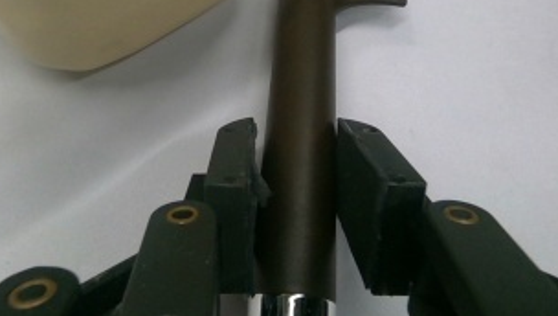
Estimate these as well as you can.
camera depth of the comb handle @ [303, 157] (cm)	9.1
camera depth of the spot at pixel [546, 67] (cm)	15.1
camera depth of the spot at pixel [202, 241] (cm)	6.3
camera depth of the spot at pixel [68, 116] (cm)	11.1
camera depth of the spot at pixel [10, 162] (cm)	10.3
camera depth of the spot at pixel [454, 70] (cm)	14.3
